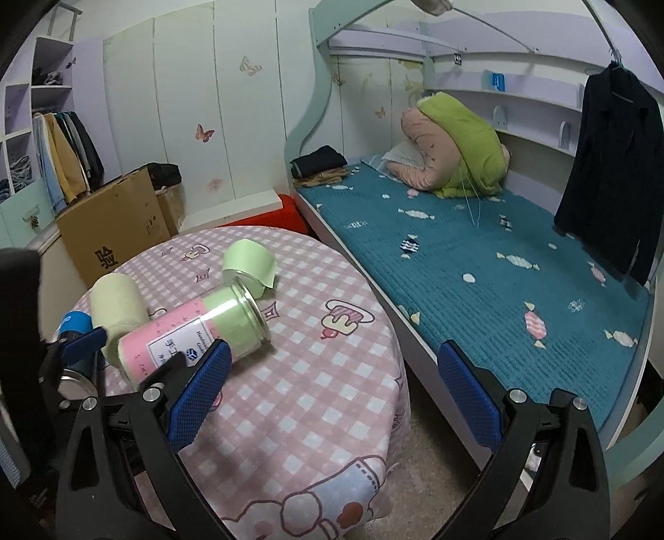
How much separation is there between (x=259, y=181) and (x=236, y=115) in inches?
18.82

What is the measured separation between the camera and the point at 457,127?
1075 millimetres

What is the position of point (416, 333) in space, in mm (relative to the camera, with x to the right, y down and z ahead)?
(209, 157, 601)

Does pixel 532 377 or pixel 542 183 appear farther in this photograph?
pixel 542 183

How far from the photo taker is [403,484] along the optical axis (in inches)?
22.43

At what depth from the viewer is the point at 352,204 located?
119.5 centimetres

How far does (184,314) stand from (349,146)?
1.757 m

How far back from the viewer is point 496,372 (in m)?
0.434

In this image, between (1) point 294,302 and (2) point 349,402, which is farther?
(1) point 294,302

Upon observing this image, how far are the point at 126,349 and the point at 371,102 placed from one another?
6.246 feet

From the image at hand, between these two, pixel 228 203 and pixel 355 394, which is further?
pixel 228 203

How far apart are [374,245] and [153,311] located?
2.425 ft

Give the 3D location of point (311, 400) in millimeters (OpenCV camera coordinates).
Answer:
(-17, 102, 184)

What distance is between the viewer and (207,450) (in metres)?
0.145

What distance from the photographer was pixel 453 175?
1.137 metres

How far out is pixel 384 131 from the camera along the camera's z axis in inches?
66.00

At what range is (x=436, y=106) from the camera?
1131 millimetres

